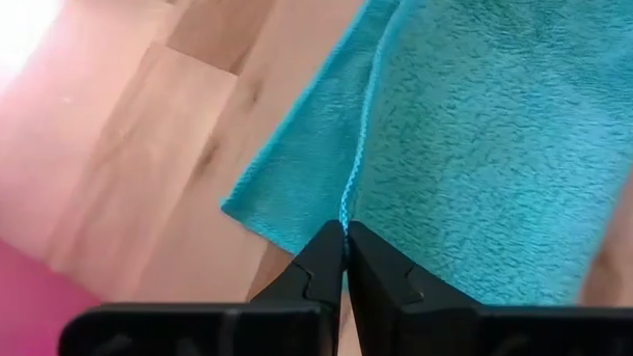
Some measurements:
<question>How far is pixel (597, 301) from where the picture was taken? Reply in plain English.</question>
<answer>It's about 0.156 m away.</answer>
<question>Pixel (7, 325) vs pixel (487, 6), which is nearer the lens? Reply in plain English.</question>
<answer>Pixel (7, 325) sits closer.</answer>
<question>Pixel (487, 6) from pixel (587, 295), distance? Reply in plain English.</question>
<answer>roughly 0.154 m</answer>
